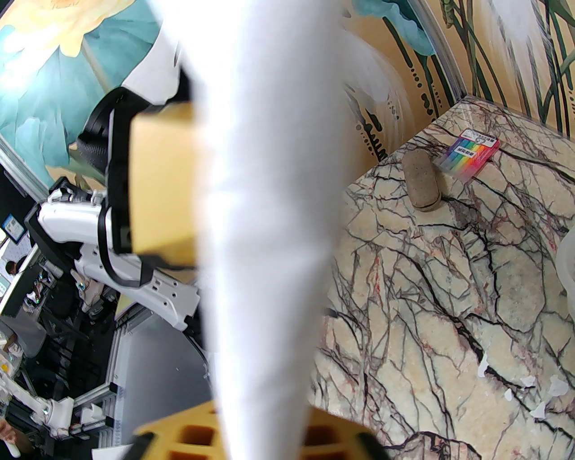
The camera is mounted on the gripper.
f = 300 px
From the camera, how far is the point at 246,210? No need to be exact. Answer: 37 mm
Please report the distance between the lens and the point at 411,373. No need to be exact. Answer: 310 mm
Let me know the depth of the point at 379,407. No need to be exact. Answer: 305 mm
Q: distance between the point at 374,50 and the point at 246,210? No need to be exact. Answer: 714 mm
In this picture, how far from the camera is the point at 31,284? No need to be exact. Answer: 679 mm
